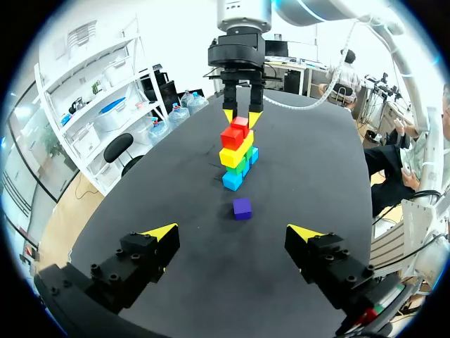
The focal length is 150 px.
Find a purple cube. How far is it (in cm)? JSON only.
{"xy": [241, 204], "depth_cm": 26.0}
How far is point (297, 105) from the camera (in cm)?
58.2
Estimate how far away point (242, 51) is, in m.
0.148
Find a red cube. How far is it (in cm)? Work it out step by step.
Pixel: (232, 137)
Edges: (221, 135), (242, 141)
Size in pixels = √((242 - 221)² + (141 - 135)²) = 22 px
Real size ≈ 3.9 cm
Depth = focal length × real size / size in pixels = 150 × 3.9 / 22 = 26.6 cm
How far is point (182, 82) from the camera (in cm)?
203.3
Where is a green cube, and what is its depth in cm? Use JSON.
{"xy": [236, 170], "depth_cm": 28.9}
